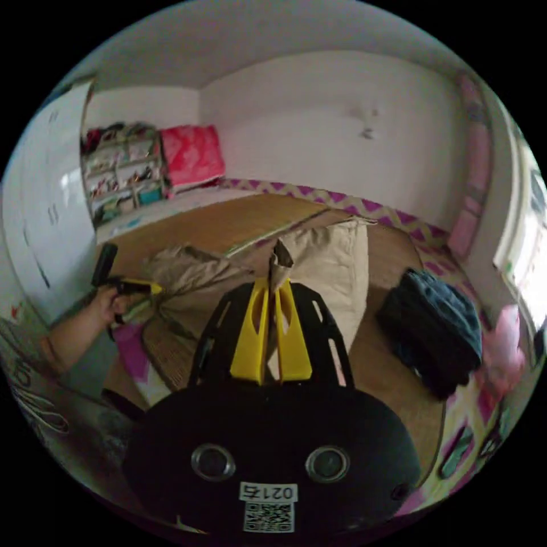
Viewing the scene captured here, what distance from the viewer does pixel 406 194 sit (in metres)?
1.135

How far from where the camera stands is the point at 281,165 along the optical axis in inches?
67.56

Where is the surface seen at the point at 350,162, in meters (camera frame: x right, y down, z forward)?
(0.776, -1.181, 1.304)

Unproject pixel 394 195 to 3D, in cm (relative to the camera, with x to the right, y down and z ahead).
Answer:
(117.1, -81.1, 121.6)

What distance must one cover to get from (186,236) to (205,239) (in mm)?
142

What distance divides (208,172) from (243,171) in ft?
1.834

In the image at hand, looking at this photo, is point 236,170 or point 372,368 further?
point 236,170

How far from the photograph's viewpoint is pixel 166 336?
0.371 meters

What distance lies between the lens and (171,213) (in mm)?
1226

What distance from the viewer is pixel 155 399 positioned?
24.9 centimetres

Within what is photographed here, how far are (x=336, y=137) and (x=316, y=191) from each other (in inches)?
25.93

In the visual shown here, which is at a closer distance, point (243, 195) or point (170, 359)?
point (170, 359)

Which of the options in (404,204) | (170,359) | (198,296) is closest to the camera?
(170,359)

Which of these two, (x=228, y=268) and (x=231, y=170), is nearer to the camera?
(x=228, y=268)

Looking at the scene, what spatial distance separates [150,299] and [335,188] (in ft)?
6.038

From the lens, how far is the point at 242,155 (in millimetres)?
1915

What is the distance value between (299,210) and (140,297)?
1.297 m

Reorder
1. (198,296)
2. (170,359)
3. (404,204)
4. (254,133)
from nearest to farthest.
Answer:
(170,359)
(198,296)
(404,204)
(254,133)

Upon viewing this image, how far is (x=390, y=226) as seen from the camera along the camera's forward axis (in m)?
1.338

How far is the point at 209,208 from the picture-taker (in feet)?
4.224

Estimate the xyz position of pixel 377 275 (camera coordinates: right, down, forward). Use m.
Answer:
(0.467, -0.011, 0.653)

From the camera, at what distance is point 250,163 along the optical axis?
6.306 ft

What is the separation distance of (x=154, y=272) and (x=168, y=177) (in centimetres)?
204.3
